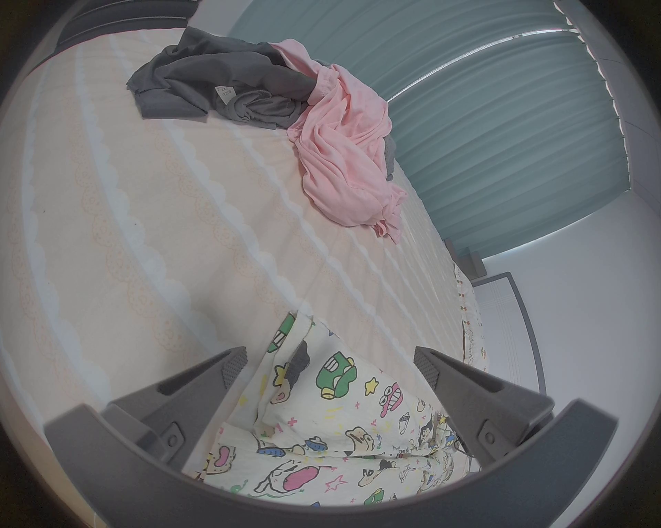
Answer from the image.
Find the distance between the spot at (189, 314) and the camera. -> About 9.8cm.
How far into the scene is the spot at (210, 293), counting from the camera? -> About 11.4cm.
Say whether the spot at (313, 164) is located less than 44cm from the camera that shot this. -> Yep.
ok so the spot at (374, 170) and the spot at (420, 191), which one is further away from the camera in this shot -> The spot at (420, 191).
